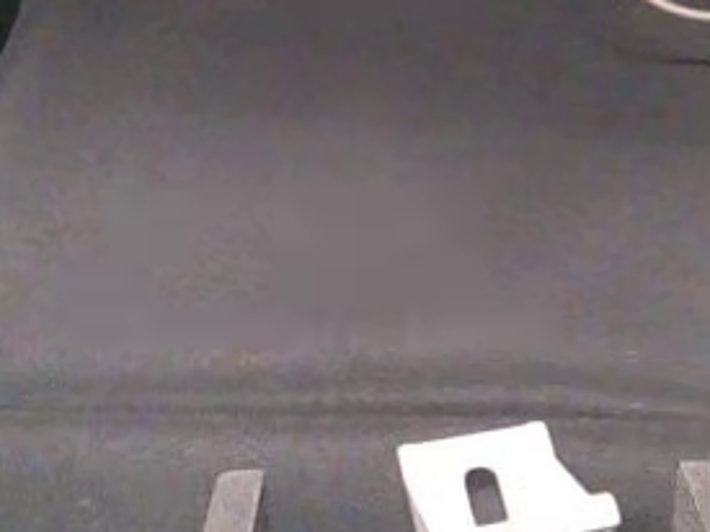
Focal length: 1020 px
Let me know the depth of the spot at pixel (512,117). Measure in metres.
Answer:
0.317
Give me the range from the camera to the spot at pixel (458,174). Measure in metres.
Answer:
0.303
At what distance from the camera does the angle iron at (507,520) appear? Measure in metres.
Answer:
0.204
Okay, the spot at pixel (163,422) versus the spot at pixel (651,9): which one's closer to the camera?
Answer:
spot at pixel (163,422)
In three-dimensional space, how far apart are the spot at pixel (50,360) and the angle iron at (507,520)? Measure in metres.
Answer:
0.127
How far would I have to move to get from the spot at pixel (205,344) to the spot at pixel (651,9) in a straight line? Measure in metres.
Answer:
0.197
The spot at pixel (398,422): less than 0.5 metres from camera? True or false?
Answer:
true
